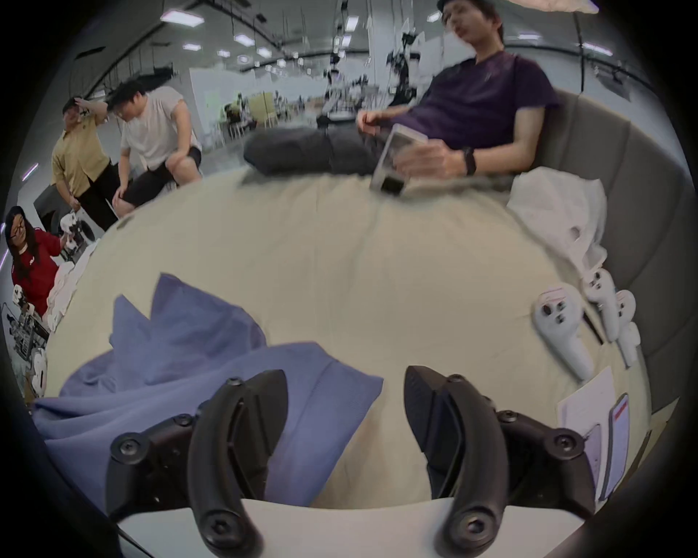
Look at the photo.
Please compare point [444, 212] and point [316, 280] and say which is nearer to the camera. Answer: point [316, 280]
Is point [234, 328] out past 52cm from the camera? Answer: no
Let me know the depth of point [339, 384]. A rough figure will do. Answer: 17cm
